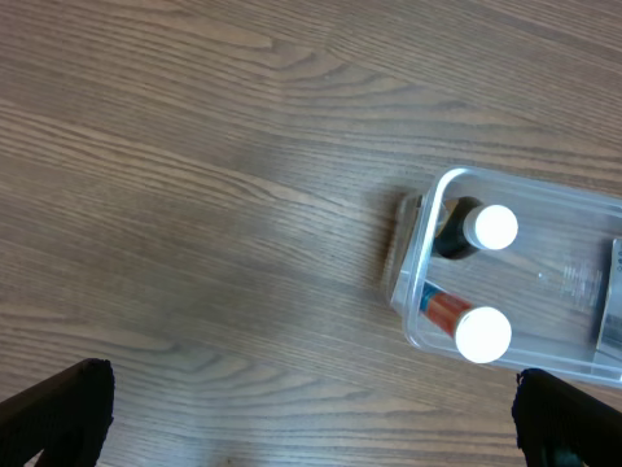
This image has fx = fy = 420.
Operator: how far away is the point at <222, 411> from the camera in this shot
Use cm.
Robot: about 37.1 centimetres
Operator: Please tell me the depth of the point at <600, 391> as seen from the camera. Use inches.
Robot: about 16.1 inches
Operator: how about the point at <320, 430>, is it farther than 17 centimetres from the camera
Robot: yes
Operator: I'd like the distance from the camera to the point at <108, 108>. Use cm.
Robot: about 35.5 centimetres
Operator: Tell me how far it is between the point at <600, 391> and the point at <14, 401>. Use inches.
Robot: about 19.4 inches
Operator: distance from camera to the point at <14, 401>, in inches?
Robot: about 2.8 inches
